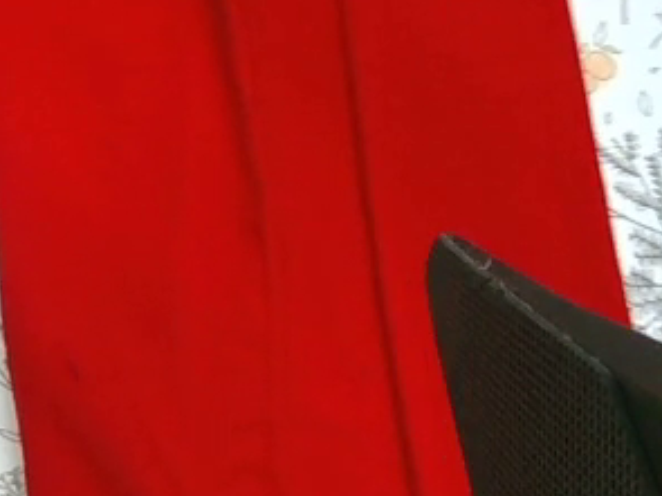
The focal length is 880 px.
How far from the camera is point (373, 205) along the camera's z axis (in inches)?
13.42

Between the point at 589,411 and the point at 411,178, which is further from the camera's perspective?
the point at 411,178

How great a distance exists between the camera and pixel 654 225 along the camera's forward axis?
1.228 ft

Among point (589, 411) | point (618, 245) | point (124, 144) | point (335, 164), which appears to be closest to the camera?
point (589, 411)

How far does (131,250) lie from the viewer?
31.8 centimetres

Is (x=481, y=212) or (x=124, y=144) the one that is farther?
(x=481, y=212)

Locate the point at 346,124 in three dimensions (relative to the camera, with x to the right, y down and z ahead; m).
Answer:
(0.006, -0.047, 0.338)

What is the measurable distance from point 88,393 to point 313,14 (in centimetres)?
16.4

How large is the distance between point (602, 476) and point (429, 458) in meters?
0.26

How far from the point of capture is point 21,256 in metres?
0.31

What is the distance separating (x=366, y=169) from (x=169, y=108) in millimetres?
78

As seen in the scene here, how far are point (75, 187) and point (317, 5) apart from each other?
0.12 metres

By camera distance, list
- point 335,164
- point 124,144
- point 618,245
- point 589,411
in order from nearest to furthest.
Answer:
point 589,411
point 124,144
point 335,164
point 618,245

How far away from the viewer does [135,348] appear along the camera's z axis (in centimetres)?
31.8

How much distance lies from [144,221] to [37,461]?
3.63 inches

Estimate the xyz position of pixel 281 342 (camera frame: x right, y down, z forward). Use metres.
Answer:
(-0.019, 0.034, 0.332)

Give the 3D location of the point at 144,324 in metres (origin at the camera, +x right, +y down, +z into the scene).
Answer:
(-0.068, 0.028, 0.319)

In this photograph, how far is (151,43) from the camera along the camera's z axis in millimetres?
318

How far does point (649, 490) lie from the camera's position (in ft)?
0.28

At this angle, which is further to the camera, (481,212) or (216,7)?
(481,212)

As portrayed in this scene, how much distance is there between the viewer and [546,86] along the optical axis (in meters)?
0.36

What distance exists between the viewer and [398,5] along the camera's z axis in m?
0.34
